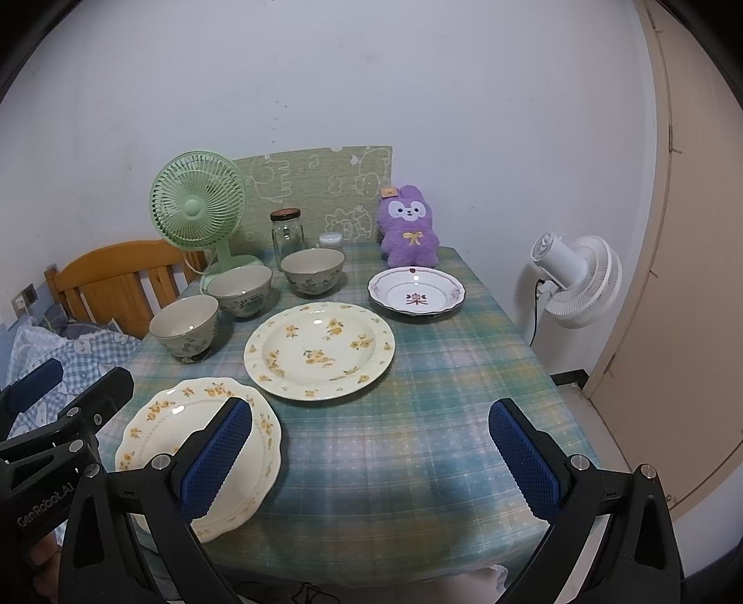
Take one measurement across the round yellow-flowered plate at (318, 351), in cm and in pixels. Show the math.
True span: about 20.5 cm
Edge pixels: (244, 351), (394, 351)
Span in the image = 394 - 244 = 150 px
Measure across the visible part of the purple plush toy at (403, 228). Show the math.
True span: about 12.2 cm
Edge pixels: (382, 231), (432, 224)
Span in the image = sqrt((432 - 382)^2 + (231 - 224)^2) = 50 px
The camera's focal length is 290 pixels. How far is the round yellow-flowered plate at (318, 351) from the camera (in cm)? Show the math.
Distance from the camera = focal length * true span / span in the image = 290 * 20.5 / 150 = 39.6 cm
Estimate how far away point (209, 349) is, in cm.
42.6
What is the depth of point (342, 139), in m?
0.62
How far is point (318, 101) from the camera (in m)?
0.56
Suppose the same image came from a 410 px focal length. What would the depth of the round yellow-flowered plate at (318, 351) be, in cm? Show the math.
Distance from the camera = focal length * true span / span in the image = 410 * 20.5 / 150 = 56.0 cm
